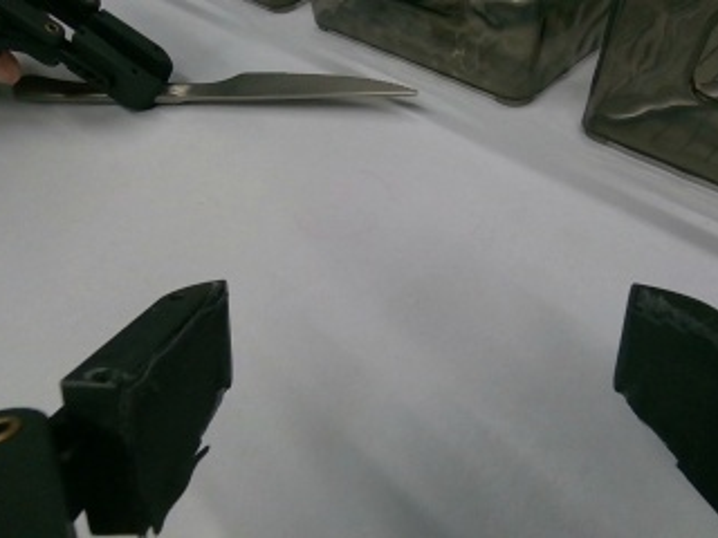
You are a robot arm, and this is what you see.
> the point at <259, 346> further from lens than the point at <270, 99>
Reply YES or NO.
NO.
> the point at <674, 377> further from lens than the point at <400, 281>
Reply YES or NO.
NO.
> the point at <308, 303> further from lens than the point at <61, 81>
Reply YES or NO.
NO.
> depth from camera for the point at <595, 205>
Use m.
0.177 m.
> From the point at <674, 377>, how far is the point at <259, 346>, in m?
0.116 m.
